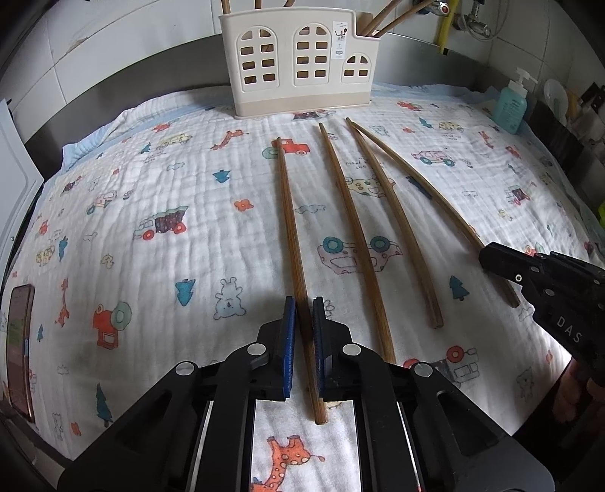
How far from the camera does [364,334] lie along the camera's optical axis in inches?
4.72

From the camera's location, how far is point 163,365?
105 millimetres

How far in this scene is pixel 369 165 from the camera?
19.8 cm

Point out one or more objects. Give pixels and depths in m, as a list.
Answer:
- printed cloth (159, 182): 0.192 m
- holder (295, 61): 0.205 m

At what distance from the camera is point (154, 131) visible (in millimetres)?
258

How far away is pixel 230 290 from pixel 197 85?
1.182 feet

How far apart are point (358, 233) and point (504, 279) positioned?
13.1 cm

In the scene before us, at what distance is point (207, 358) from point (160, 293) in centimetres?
5.7

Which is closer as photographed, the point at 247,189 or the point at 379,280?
the point at 379,280

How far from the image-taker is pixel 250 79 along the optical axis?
21.6cm

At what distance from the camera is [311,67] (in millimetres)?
217

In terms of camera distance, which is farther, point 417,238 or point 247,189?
point 247,189

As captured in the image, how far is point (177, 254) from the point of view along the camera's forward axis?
0.15 meters

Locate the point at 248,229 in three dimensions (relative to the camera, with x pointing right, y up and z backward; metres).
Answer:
(-0.040, 0.011, -0.160)

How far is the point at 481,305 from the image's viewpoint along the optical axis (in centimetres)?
12.5

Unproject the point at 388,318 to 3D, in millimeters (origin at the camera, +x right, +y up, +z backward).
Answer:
(48, -43, -124)
